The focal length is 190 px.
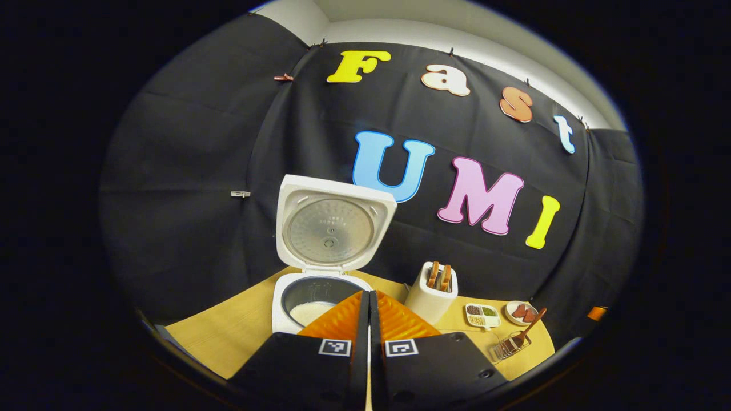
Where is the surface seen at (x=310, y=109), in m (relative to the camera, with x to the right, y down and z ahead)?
(-0.258, -0.518, 0.688)

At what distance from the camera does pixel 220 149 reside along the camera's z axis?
21.11 inches

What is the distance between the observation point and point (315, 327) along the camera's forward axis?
86 millimetres

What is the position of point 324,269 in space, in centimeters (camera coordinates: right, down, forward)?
(-10.1, 16.0, 40.1)

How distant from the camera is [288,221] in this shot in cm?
33.0

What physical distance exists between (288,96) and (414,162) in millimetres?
727

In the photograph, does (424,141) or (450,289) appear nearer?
(450,289)

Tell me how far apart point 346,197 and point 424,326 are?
0.980ft

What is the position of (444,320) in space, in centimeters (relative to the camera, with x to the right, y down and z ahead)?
(25.3, 41.5, 45.5)

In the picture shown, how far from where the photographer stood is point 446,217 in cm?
65.6

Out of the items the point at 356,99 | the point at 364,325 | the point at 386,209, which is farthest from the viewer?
the point at 356,99

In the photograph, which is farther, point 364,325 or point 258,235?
point 258,235

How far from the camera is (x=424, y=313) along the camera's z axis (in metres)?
0.419

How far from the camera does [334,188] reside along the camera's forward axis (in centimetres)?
33.4

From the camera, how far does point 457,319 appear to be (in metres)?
0.460

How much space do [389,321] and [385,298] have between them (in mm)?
32

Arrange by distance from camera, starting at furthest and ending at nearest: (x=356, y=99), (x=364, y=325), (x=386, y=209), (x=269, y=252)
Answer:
(x=269, y=252) > (x=356, y=99) > (x=386, y=209) > (x=364, y=325)

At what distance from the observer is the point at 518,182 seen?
1.853 feet

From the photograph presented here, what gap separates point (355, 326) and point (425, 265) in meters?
0.517

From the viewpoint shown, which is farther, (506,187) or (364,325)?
(506,187)

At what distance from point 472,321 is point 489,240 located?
36.5 cm

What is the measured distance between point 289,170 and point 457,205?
0.717 metres

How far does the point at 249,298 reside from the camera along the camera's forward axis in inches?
14.49
